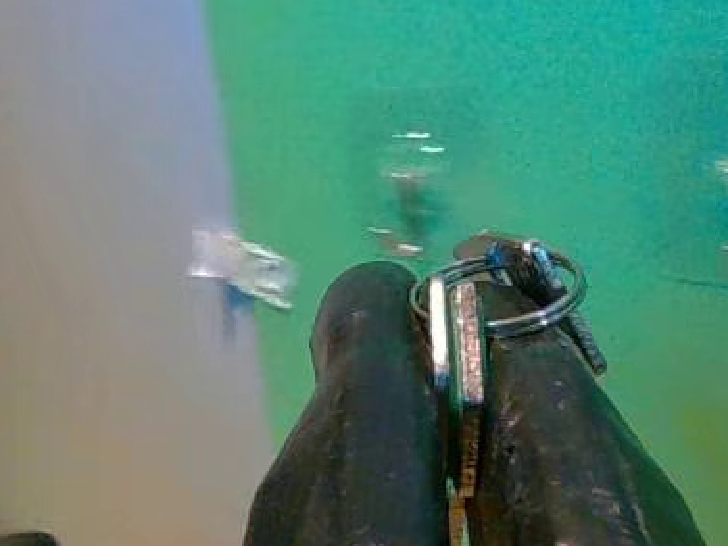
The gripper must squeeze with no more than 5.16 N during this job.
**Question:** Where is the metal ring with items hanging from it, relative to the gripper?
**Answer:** The ring is at the tips of the gripper's two fingers, with a flat piece hanging between them.

**Question:** Need depth of the spot seen at [471, 358] from the camera. Report lengths in meters.
**Answer:** 0.076 m

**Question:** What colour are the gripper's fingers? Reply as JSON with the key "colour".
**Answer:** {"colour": "black"}

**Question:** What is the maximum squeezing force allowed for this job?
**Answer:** 5.16 N

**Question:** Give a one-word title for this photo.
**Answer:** Grasp

